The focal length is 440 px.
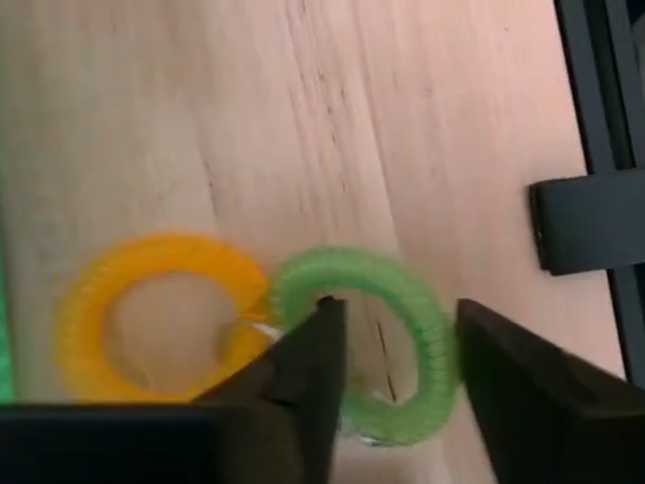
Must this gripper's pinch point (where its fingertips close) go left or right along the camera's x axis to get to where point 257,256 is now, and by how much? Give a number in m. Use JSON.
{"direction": "left", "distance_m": 0.037}

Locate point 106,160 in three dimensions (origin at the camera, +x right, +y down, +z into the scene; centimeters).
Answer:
(-5.4, -2.0, 11.5)

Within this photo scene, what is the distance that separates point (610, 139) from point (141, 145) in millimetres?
126

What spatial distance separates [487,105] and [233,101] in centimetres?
6.7

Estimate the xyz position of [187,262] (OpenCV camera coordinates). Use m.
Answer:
(-0.034, 0.005, 0.113)

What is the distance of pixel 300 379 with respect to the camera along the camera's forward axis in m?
0.067

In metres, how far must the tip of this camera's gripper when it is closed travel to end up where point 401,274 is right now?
0.012

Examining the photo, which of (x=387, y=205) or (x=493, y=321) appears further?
(x=387, y=205)

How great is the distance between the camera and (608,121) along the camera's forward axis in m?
0.114

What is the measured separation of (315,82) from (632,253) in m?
0.097

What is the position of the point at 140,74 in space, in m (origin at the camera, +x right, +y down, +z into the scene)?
(-0.045, -0.042, 0.114)

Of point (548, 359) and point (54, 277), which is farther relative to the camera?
point (54, 277)

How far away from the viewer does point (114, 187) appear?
0.115 m

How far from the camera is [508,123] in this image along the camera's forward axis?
0.373ft

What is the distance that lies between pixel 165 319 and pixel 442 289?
73 millimetres

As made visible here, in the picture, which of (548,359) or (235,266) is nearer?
(548,359)

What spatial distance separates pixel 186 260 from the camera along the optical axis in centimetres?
11.3

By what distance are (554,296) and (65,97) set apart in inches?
5.44

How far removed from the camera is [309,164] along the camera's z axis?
0.115 meters

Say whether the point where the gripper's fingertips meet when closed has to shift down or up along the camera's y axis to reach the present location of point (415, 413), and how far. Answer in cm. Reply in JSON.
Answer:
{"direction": "down", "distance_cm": 2.2}

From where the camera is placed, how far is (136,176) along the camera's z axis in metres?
0.115

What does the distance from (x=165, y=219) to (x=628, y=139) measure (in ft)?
0.418

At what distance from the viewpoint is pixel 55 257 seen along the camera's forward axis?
0.116m

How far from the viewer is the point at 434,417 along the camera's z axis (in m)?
0.102

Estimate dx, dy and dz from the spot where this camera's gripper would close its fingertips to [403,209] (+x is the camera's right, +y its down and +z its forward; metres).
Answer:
(0.001, -0.029, 0.007)
